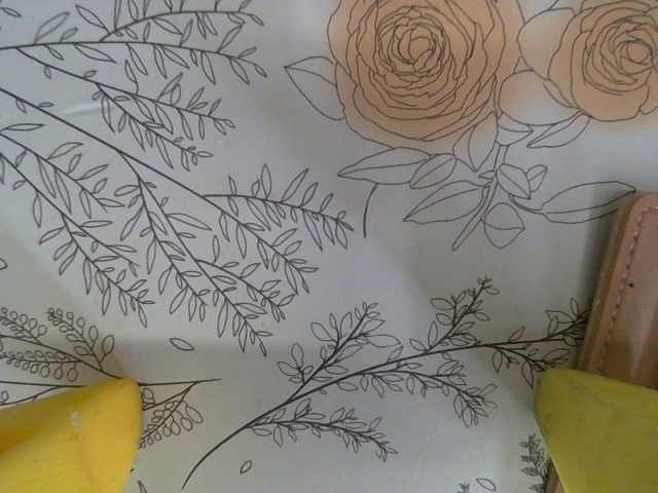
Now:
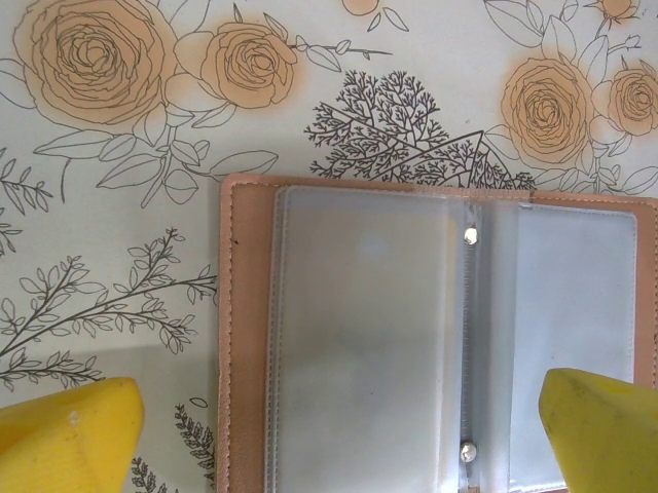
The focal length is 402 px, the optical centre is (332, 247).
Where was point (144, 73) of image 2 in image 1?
[476, 71]
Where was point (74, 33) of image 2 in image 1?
[397, 18]
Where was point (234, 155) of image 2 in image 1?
[577, 187]
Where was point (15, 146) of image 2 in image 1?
[319, 167]
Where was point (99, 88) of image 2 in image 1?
[419, 93]
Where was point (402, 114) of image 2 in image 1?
out of view
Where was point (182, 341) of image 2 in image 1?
[478, 413]
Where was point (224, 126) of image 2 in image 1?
[569, 147]
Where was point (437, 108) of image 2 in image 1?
out of view
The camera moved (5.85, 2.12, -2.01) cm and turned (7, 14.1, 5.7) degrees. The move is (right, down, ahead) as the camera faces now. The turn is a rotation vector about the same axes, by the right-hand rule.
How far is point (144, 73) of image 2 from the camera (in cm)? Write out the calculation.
Same point in image 1: (476, 71)
Lens distortion: small
Without the rotation = (476, 71) rotated by (-7, -14.1, -5.7) degrees = (354, 126)
Disparity in x = 354 - 144 = 210 px
Pixels from centre = 354 - 332 = 22 px
Depth = (focal length · move right - pixels from centre · move ahead) / disparity = (402 · 5.85 - 22 · (-2.01)) / 210 = (2351.7 - (-44.22)) / 210 = 2395.92 / 210 = 11.4 cm
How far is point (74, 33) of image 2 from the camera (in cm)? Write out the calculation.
Same point in image 1: (397, 18)
Lens distortion: small
Without the rotation = (397, 18) rotated by (-7, -14.1, -5.7) degrees = (277, 80)
Disparity in x = 277 - 74 = 203 px
Pixels from centre = 277 - 332 = -55 px
Depth = (focal length · move right - pixels from centre · move ahead) / disparity = (402 · 5.85 - (-55) · (-2.01)) / 203 = (2351.7 - 110.55) / 203 = 2241.15 / 203 = 11.0 cm
